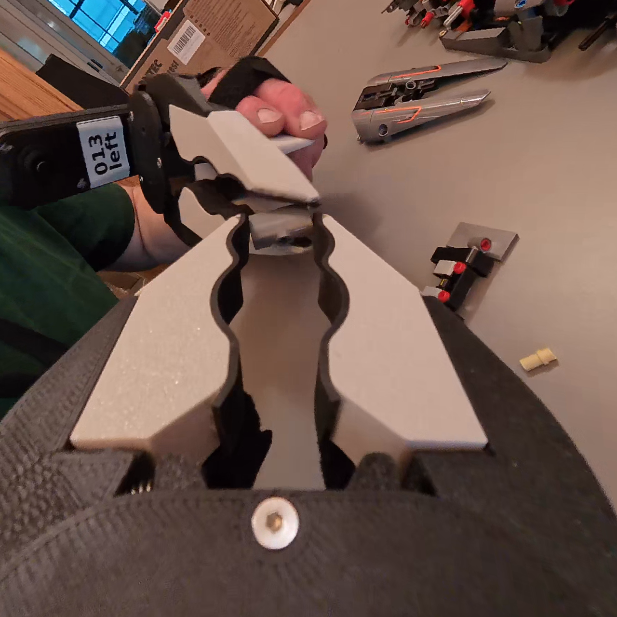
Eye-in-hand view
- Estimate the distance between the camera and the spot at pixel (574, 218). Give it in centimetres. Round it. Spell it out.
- Eighteen centimetres.
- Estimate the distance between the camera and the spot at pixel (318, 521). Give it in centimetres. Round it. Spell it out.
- Five centimetres.
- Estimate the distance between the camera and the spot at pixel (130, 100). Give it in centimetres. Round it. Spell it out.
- Twenty-one centimetres.
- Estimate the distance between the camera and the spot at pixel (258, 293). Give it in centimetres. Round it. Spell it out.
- Thirty-three centimetres.
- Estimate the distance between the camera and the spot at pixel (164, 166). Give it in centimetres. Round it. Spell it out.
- Twenty centimetres.
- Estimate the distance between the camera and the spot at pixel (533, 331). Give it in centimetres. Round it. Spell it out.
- Eighteen centimetres.
